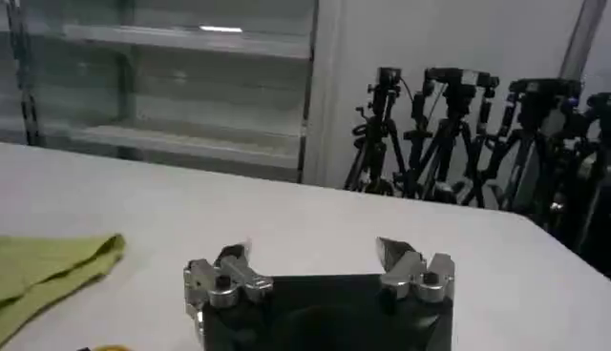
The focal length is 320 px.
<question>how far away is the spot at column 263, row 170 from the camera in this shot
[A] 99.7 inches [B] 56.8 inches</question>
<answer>[B]</answer>
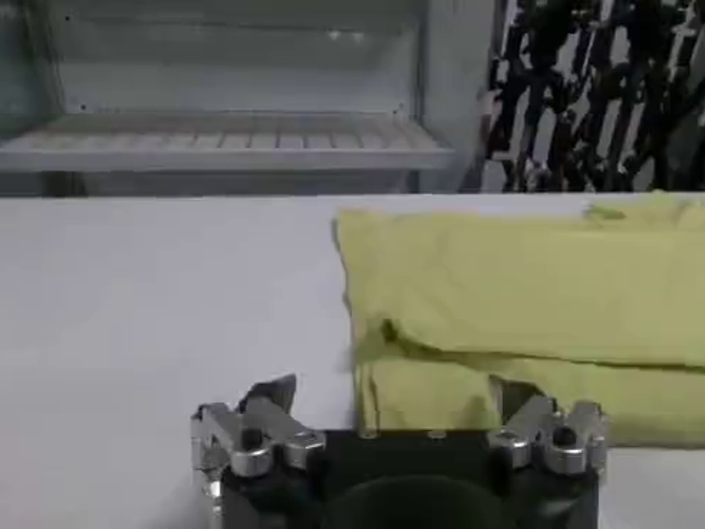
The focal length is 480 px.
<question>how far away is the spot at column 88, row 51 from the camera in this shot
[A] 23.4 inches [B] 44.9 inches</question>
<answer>[B]</answer>
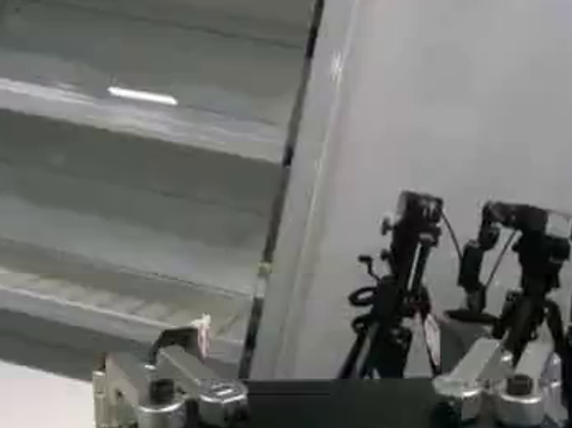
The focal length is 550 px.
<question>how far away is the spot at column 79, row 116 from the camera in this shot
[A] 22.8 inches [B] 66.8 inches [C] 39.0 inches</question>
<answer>[C]</answer>
